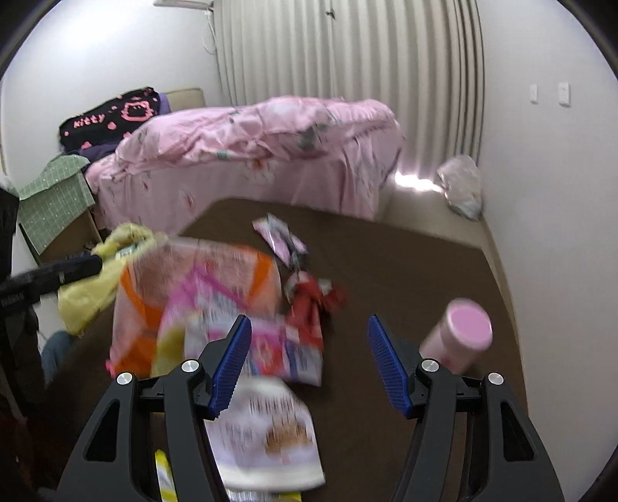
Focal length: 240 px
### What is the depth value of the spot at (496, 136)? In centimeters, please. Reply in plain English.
About 109.1 centimeters from the camera.

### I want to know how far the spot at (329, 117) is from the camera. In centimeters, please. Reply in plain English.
The depth is 43.8 centimeters.

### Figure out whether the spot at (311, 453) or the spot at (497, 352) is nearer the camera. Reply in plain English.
The spot at (311, 453), by the look of it.

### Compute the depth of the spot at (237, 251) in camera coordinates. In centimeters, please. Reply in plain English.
Estimated at 19.9 centimeters.

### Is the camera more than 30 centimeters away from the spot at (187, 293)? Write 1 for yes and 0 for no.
0

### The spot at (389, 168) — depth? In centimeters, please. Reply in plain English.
106.8 centimeters.

